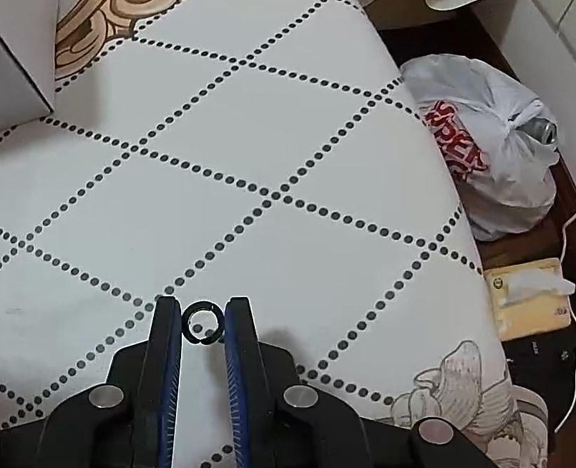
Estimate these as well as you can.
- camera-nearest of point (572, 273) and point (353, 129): Point (353, 129).
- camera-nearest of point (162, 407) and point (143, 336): Point (162, 407).
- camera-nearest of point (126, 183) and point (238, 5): Point (126, 183).
